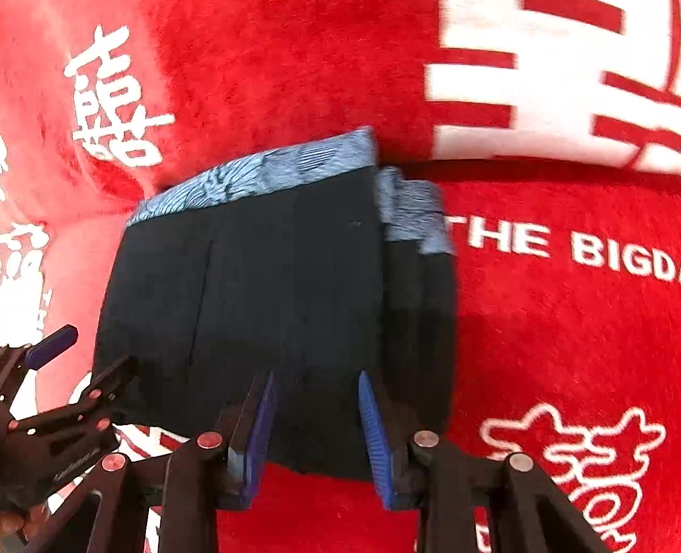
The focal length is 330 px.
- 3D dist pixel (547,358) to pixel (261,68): 10.1 inches
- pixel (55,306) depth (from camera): 13.5 inches
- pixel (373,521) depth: 6.8 inches
